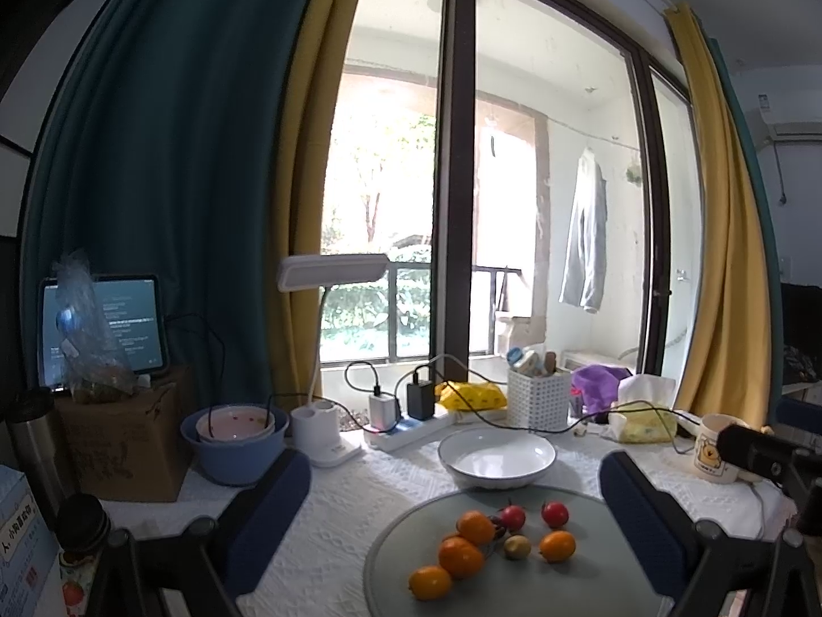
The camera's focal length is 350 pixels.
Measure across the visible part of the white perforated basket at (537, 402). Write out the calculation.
Real size ≈ 11.6 cm
Opposite edges: (507, 400), (569, 400)
Size in the image = 569 - 507 = 62 px
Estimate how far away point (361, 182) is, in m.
0.68
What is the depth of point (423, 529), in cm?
35.9
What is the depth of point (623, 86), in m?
1.00
